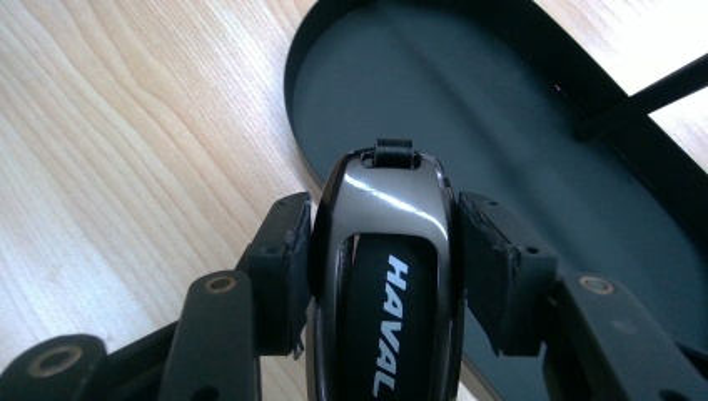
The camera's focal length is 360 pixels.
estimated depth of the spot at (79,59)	0.209 meters
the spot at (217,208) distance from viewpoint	0.197 meters
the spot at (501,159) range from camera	0.211 meters
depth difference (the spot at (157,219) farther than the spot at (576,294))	0.134 meters
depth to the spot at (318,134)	0.208 meters
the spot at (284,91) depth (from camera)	0.197 meters
